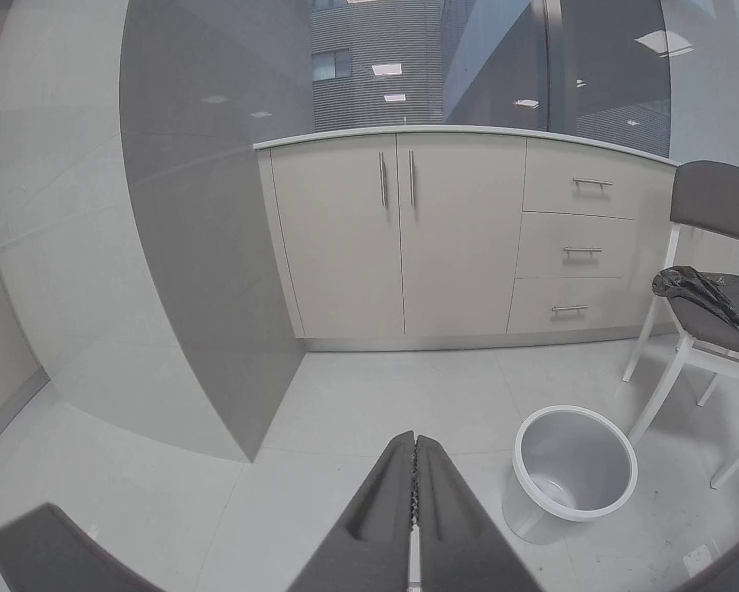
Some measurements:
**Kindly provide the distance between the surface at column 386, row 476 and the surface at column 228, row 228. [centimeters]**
Approximately 70.0 cm.

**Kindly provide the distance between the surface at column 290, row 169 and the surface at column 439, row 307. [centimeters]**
Approximately 64.0 cm.

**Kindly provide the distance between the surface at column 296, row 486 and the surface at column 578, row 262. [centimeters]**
Approximately 108.7 cm.

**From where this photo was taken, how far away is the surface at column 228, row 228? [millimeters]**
Approximately 628 mm.

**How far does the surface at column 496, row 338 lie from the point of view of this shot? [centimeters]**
Approximately 95.4 cm.

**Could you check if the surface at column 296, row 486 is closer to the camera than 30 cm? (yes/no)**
No.

